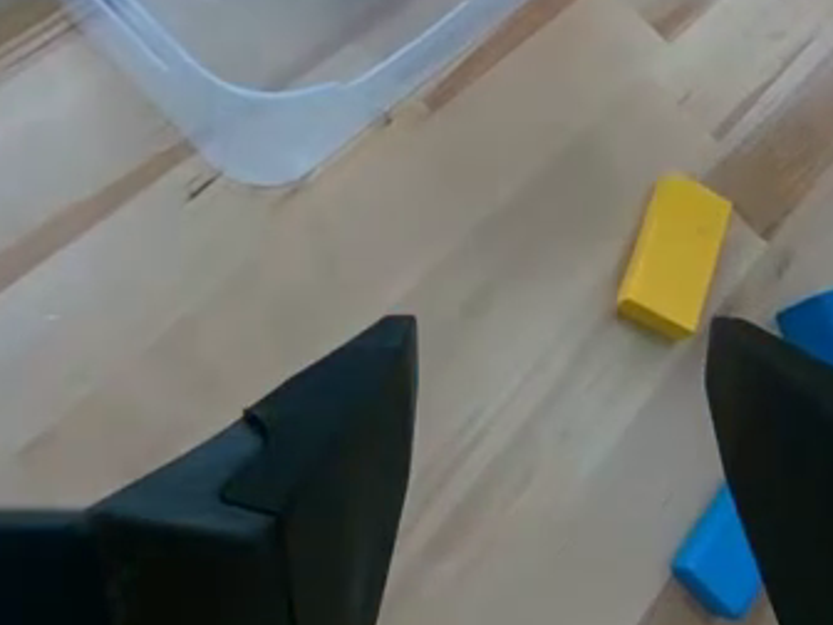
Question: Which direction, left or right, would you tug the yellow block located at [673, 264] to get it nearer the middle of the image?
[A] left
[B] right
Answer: [A]

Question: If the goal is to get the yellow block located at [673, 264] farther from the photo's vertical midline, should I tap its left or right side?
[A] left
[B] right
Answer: [A]

